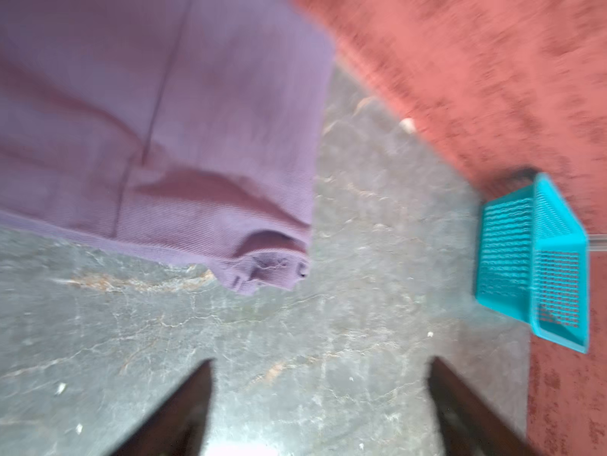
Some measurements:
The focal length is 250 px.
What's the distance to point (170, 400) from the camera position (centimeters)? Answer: 7.7
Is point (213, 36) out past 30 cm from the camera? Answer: no
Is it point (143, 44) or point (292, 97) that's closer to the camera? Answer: point (143, 44)
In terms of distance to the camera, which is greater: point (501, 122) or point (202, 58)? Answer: point (501, 122)
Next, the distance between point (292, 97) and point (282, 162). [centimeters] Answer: 5.9
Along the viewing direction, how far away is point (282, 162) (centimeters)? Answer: 24.3
